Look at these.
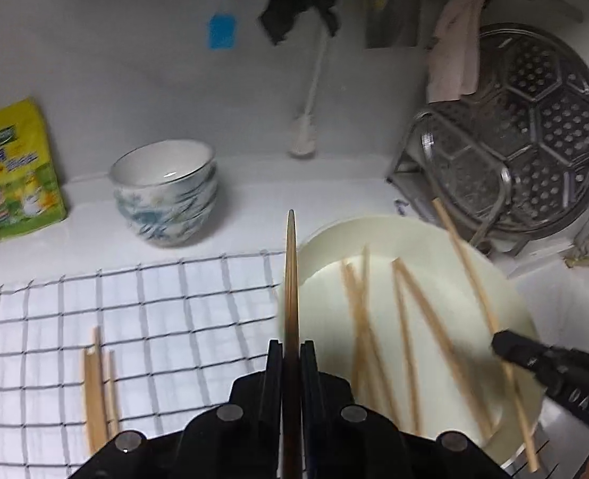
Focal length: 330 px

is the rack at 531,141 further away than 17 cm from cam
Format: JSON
{"estimate": true}

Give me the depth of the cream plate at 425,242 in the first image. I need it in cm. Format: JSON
{"estimate_cm": 37.8}

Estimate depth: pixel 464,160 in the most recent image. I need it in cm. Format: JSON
{"estimate_cm": 43.0}

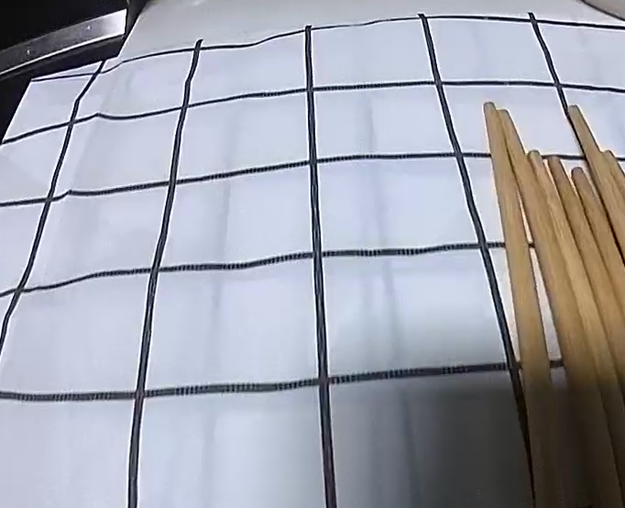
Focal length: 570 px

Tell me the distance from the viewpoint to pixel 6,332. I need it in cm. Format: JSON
{"estimate_cm": 15.1}

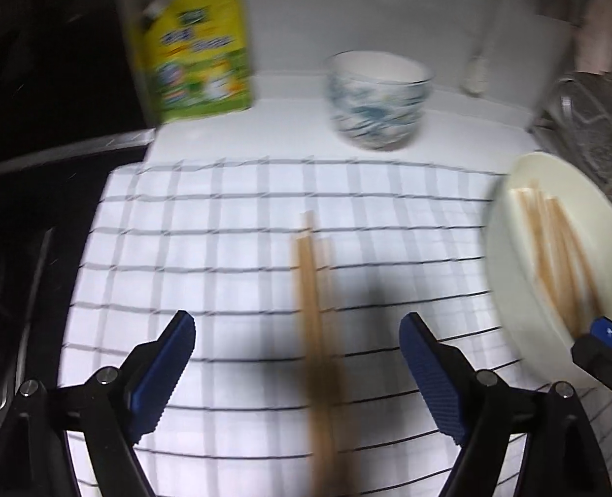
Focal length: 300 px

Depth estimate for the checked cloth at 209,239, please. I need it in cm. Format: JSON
{"estimate_cm": 26.6}

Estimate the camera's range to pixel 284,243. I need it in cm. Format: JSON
{"estimate_cm": 27.4}

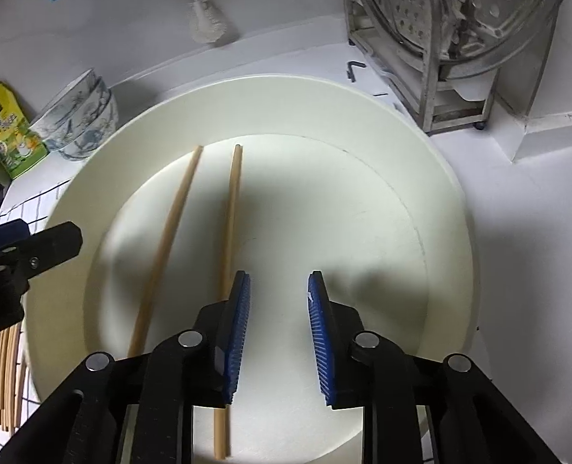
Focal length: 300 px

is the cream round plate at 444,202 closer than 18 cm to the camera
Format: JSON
{"estimate": true}

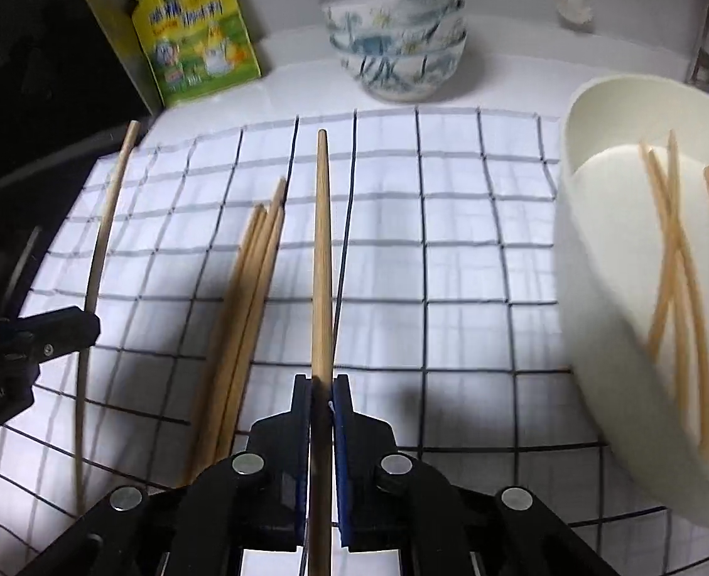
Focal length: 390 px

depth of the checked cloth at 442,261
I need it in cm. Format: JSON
{"estimate_cm": 21.9}

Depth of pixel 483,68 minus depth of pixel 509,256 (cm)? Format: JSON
{"estimate_cm": 12.1}

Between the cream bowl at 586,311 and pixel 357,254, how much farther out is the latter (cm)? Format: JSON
{"estimate_cm": 9.7}

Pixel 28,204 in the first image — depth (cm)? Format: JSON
{"estimate_cm": 32.7}

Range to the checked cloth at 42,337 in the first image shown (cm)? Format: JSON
{"estimate_cm": 24.9}

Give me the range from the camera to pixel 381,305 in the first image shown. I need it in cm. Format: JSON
{"estimate_cm": 33.8}

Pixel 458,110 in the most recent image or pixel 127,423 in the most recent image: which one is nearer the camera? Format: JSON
{"estimate": "pixel 127,423 in the most recent image"}

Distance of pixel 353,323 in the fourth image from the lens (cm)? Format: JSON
{"estimate_cm": 9.2}

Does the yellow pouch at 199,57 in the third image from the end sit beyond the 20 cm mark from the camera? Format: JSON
{"estimate": true}

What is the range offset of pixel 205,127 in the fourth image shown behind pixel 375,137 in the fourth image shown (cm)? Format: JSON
{"estimate_cm": 5.7}

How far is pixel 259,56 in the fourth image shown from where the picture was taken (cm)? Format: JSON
{"estimate_cm": 37.5}

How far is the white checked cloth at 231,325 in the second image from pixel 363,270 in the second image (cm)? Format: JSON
{"estimate_cm": 3.9}

